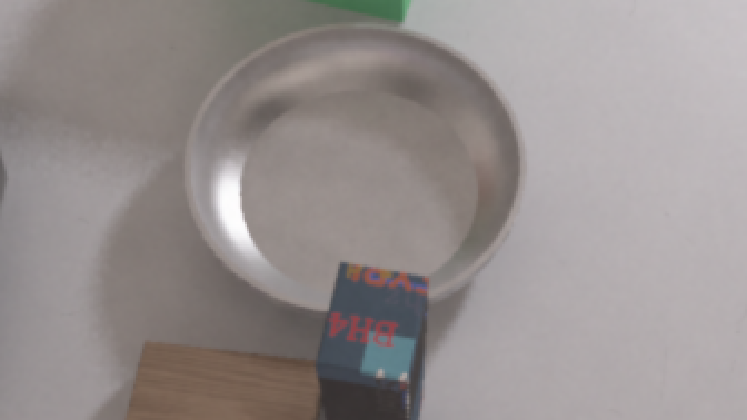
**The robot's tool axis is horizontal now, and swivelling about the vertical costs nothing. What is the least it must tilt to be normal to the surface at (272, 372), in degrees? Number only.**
90

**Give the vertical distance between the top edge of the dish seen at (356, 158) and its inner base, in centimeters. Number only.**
2.1

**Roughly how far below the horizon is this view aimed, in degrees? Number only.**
60

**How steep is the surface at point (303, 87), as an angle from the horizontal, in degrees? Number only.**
33

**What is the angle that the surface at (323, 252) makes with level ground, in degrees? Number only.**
0

